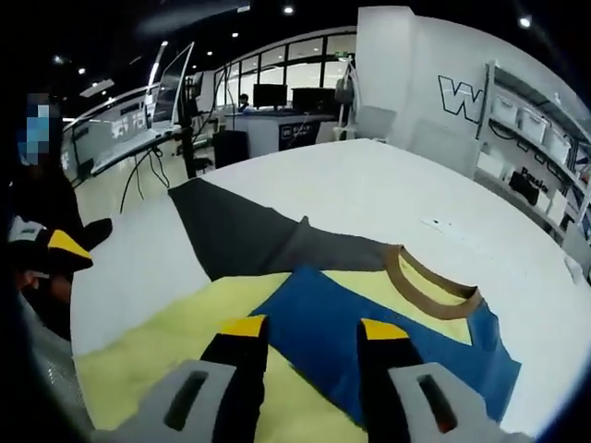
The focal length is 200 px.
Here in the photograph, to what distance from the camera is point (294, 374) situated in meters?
0.12

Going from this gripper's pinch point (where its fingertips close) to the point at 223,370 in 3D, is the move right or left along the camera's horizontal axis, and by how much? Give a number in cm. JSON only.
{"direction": "left", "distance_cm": 4.2}

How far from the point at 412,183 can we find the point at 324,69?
3.50m

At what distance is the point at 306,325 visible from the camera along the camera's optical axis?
0.508 feet

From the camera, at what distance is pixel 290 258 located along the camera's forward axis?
21.8 cm

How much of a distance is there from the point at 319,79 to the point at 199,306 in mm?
3880

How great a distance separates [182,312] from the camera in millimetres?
152

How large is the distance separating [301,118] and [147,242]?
2.06 m

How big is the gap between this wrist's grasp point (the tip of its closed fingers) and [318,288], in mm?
60

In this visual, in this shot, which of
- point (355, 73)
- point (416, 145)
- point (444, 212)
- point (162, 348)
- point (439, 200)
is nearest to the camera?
point (162, 348)

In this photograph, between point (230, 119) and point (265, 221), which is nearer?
point (265, 221)

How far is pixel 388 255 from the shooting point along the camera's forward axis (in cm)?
22.7

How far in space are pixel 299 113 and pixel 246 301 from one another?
218.2 centimetres

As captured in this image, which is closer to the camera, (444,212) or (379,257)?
(379,257)

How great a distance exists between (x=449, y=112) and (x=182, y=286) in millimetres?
2628

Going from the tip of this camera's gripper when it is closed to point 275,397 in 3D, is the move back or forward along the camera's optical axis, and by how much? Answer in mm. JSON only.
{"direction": "back", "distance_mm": 23}

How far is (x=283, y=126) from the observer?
1.80 m

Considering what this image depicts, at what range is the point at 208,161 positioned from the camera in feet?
9.01

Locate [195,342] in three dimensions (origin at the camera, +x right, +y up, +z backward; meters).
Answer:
(-0.098, -0.099, -0.131)

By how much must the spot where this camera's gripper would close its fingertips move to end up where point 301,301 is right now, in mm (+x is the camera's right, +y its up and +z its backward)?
(-16, -10, -47)

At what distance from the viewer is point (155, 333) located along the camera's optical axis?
0.13 meters

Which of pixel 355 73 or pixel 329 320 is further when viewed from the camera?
pixel 355 73

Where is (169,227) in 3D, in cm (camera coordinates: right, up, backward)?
(-22.1, 0.6, -25.8)

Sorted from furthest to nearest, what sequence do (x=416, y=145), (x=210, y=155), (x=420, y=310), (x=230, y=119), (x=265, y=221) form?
(x=210, y=155) > (x=230, y=119) > (x=416, y=145) > (x=265, y=221) > (x=420, y=310)

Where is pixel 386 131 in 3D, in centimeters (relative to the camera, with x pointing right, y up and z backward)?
(84.2, 105.6, -174.9)

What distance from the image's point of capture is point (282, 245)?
0.24 m

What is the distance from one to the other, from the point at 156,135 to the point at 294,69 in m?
4.03
